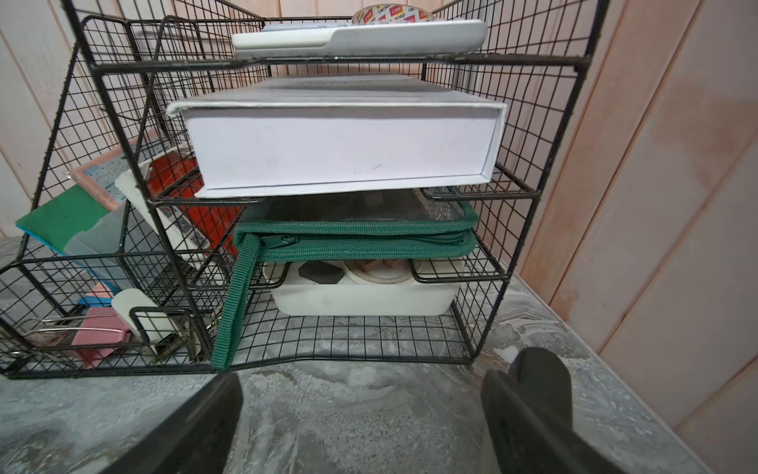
In the direction the fingers point, how far is the white box at pixel <317, 134> ahead of the jaws?
Answer: About 8.4 cm.
how much to nudge the hand left or right for the white box at pixel <317, 134>
Answer: From here, 2.7 cm to the left.
How far off are the gripper fingertips from the green zip pouch?
Answer: It measures 10.6 cm.
